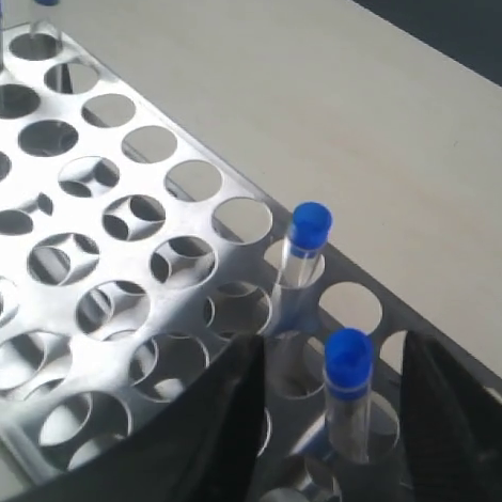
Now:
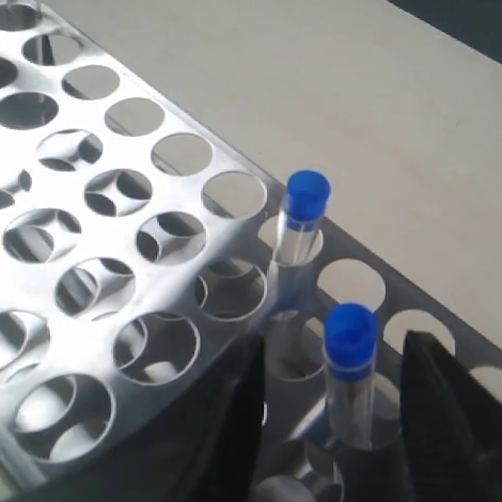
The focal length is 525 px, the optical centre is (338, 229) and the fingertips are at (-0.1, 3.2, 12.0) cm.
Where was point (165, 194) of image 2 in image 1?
[177, 219]
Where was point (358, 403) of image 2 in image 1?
[355, 419]
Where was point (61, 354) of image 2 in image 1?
[79, 372]
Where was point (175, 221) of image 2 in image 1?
[186, 244]
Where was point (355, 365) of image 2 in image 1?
[352, 385]
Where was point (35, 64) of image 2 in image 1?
[56, 92]
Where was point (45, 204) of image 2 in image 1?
[65, 229]
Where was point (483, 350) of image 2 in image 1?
[473, 370]
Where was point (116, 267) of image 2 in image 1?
[131, 288]
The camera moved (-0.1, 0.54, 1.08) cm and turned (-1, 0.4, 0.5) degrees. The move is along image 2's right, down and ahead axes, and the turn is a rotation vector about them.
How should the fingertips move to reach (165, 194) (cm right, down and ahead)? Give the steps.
In image 1: (177, 219)
Lens distortion: small
With the camera's turn undone = (177, 219) rotated by (1, -0.4, -0.5) degrees = (173, 211)
Disparity in y = 211 - 194 = 17 px
Pixels from centre = 211 - 229 = -18 px
Depth = (focal length · move down - pixels from centre · move ahead) / disparity = (525 · 0.54 - (-18) · 1.08) / 17 = (283.5 - (-19.44)) / 17 = 302.94 / 17 = 17.8 cm
Right of the camera = (x - centre x) · depth / focal length = (165 - 338) · 17.8 / 525 = -5.9 cm
Down from the camera = (y - centre y) · depth / focal length = (194 - 229) · 17.8 / 525 = -1.2 cm
Offset = (right, down, depth) - fingertips = (-5.9, -1.2, 17.8) - (-0.1, 3.2, 12.0) = (-5.8, -4.4, 5.8) cm
Between the fingers? no
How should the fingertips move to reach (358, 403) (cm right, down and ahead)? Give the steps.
In image 1: (355, 419)
Lens distortion: small
With the camera's turn undone = (355, 419) rotated by (1, -0.4, -0.5) degrees = (353, 409)
Disparity in y = 409 - 403 = 6 px, too small to triangulate
Depth ≈ 13.1 cm
Right of the camera = (x - centre x) · depth / focal length = (358 - 338) · 13.1 / 525 = 0.5 cm
Down from the camera = (y - centre y) · depth / focal length = (403 - 229) · 13.1 / 525 = 4.3 cm
Offset = (right, down, depth) - fingertips = (0.5, 4.3, 13.1) - (-0.1, 3.2, 12.0) = (0.6, 1.1, 1.1) cm
Between the fingers? maybe
